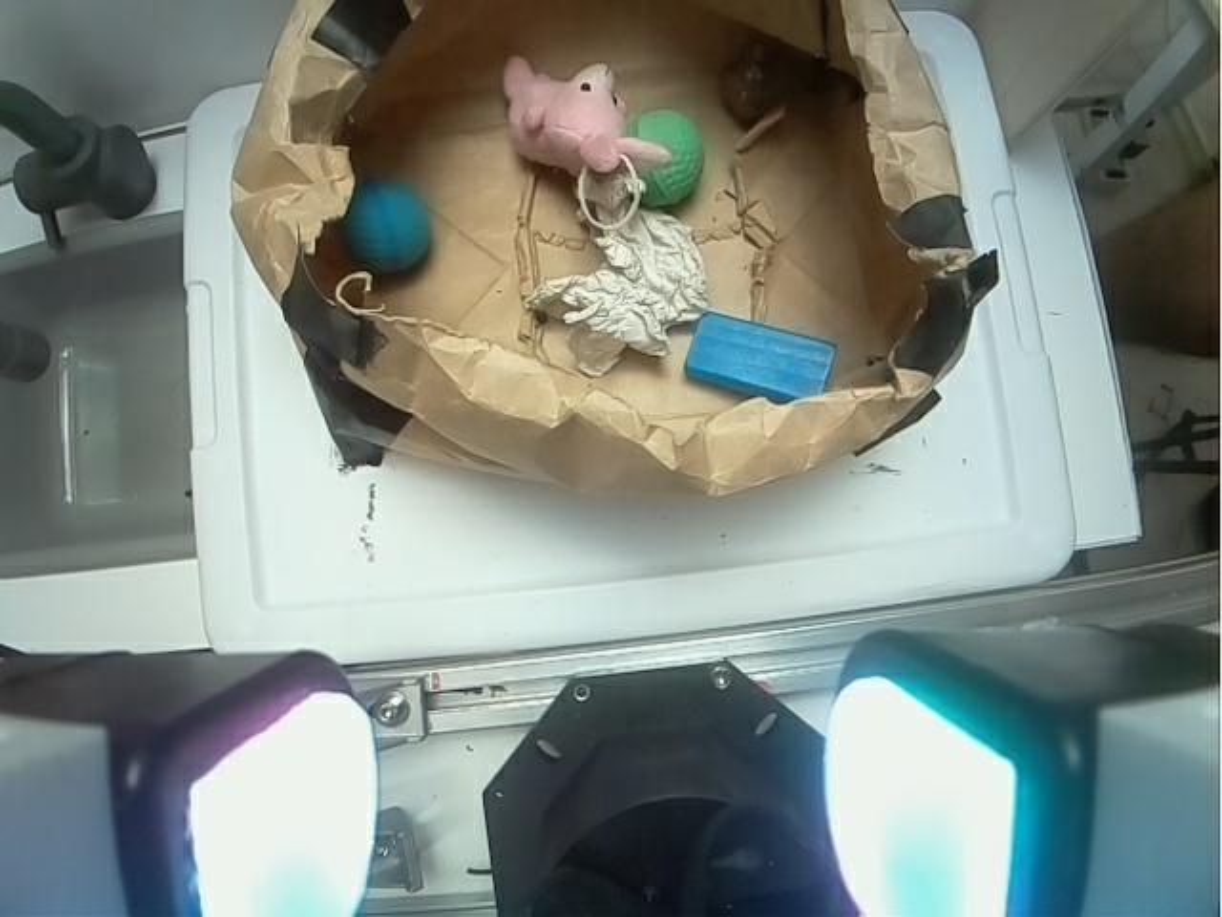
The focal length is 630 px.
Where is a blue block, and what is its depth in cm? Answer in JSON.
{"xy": [762, 356], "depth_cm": 28.0}
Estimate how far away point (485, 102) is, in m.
0.307
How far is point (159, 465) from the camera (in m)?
0.316
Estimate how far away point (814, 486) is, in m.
0.293
